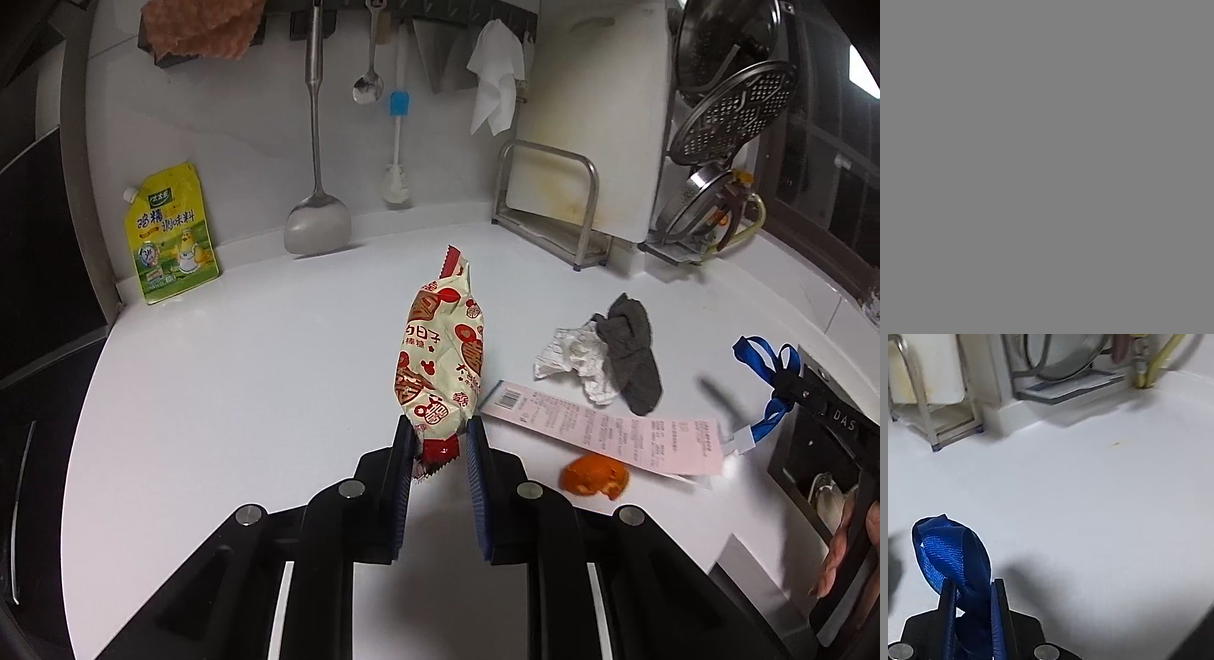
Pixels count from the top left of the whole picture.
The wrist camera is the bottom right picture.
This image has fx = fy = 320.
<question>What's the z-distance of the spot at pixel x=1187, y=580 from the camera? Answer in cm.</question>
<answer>21 cm</answer>
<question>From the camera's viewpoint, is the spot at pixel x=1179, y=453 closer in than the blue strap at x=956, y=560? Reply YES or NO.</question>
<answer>NO</answer>
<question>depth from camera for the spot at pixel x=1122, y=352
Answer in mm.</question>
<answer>352 mm</answer>
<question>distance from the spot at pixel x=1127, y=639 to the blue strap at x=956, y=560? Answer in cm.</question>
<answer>13 cm</answer>
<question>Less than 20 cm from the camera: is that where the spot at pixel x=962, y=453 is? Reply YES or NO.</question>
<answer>NO</answer>
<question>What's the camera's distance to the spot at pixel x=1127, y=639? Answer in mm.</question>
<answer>182 mm</answer>
